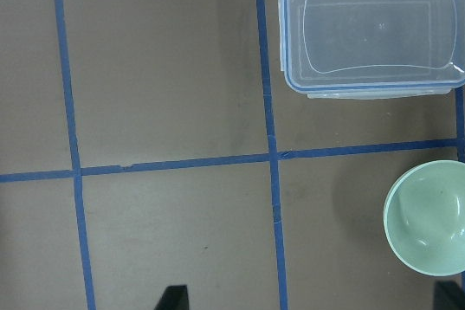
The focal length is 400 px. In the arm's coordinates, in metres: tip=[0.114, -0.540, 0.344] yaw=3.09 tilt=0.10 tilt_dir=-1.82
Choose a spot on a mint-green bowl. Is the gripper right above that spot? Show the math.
Mint-green bowl: pixel (442, 212)
Where the gripper would land: (284, 188)
Offset right in the image ~ 0.197 m
Offset up in the image ~ -0.034 m
Image right, in the arm's axes = (cos(yaw), sin(yaw)) = (cos(3.09), sin(3.09)) = (-0.999, 0.052)
Image up, in the arm's axes = (-sin(yaw), cos(yaw)) = (-0.052, -0.999)
Move = offset right * image right + offset up * image up = 0.197 * (-0.999, 0.052) + (-0.034) * (-0.052, -0.999) = (-0.195, 0.044) m
New position = tip + move = (0.114, -0.540) + (-0.195, 0.044) = (-0.081, -0.496) m
Length of the move = sqrt((-0.195)**2 + 0.044**2) = 0.200 m
Lined up (within 0.02 m)? 0.200 >= 0.02, so no
